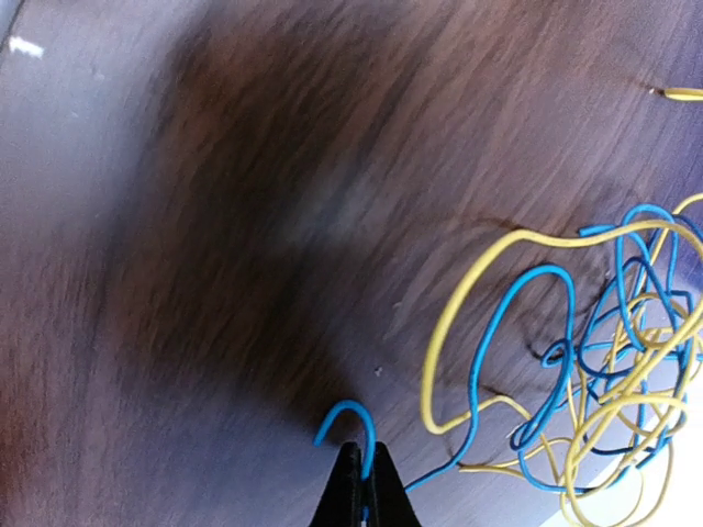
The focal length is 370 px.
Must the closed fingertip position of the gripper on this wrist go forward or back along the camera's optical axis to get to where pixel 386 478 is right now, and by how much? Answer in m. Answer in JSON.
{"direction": "back", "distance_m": 0.020}

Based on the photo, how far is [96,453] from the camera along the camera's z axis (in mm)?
64

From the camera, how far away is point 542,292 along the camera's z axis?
9.4 centimetres

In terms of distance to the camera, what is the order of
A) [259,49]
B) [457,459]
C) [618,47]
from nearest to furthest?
[259,49], [618,47], [457,459]

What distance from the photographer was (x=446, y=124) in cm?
5.9

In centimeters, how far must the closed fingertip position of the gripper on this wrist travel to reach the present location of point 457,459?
5.4

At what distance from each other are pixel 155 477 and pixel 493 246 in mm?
99

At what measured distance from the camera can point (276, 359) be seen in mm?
70

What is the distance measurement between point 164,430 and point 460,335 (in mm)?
73

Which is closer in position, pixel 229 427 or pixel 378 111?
pixel 378 111

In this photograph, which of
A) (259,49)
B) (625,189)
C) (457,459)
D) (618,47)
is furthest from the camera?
(457,459)

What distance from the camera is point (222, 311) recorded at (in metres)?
0.060

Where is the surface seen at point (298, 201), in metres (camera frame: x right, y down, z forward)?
(-0.009, -0.009, 0.056)

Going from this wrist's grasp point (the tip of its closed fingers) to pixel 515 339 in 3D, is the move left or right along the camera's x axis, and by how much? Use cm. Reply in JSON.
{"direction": "right", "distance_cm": 4.4}

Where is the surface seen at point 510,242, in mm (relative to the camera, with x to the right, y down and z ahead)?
(33, -4, 75)

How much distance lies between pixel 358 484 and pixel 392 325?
3.8 centimetres

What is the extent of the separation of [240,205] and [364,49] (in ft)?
0.096

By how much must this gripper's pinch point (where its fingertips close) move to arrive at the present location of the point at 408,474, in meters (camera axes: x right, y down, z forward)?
(0.017, 0.023, 0.028)

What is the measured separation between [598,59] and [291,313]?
0.086 metres

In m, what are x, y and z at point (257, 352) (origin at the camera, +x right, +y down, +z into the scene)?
(-0.019, 0.017, 0.067)

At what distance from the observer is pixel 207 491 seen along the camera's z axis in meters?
0.084

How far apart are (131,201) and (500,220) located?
2.68 inches

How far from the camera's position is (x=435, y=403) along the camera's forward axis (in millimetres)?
99

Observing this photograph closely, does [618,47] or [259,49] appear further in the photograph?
[618,47]

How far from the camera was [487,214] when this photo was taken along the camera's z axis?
0.235 feet

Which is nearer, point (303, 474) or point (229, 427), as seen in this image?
point (229, 427)

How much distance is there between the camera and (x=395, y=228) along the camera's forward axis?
6.5 centimetres
